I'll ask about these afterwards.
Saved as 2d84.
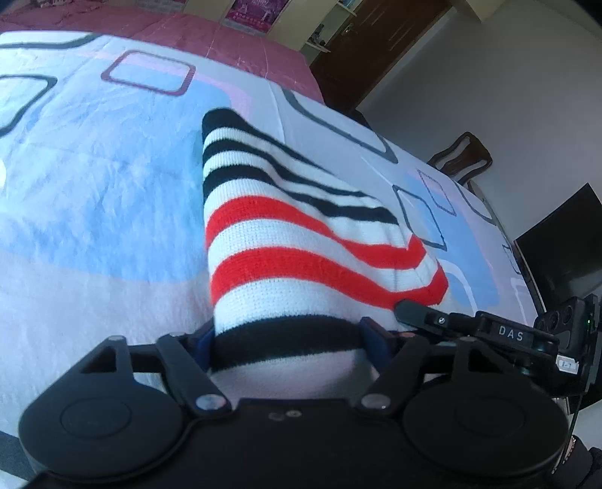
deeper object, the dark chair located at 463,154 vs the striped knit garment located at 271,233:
dark chair
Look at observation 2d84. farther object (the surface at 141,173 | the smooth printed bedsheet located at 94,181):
surface at 141,173
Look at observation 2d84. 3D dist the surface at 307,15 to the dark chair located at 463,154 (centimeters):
177.8
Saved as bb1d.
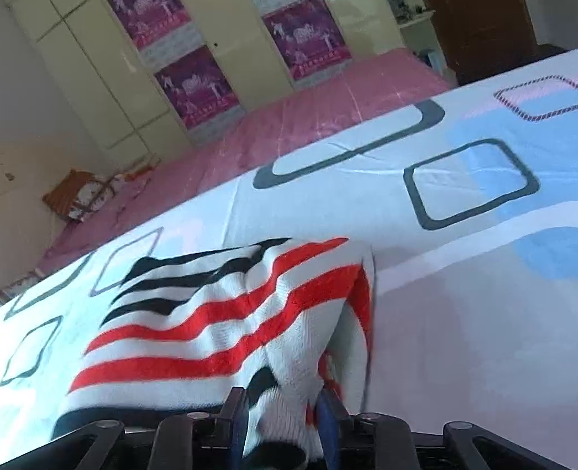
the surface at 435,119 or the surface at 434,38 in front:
surface at 435,119
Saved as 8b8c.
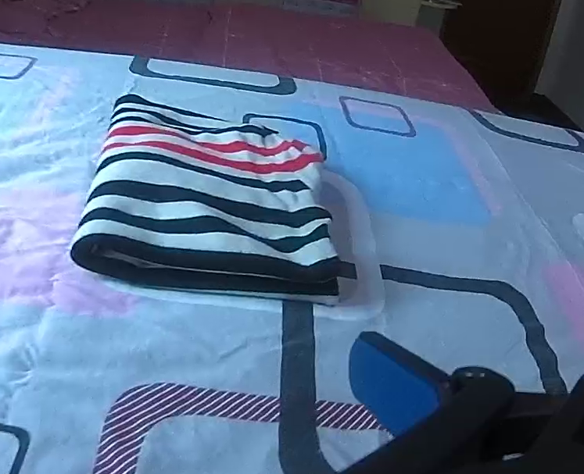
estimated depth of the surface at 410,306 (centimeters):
49.8
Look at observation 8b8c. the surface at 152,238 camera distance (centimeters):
43.4
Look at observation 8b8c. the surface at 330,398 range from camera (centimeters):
39.5
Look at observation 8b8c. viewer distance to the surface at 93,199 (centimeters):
44.6
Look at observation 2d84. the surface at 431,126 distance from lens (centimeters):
228.2
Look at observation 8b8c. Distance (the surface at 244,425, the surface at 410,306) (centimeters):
20.0
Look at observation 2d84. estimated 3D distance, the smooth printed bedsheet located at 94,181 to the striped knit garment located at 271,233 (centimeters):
13.0
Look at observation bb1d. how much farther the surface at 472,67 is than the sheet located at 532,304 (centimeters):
245.6
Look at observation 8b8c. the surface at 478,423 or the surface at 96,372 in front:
surface at 478,423
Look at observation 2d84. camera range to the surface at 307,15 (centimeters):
171.0
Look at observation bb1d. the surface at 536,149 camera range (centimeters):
34.4
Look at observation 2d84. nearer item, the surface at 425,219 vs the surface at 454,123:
surface at 425,219
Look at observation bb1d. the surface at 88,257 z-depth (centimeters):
66.7
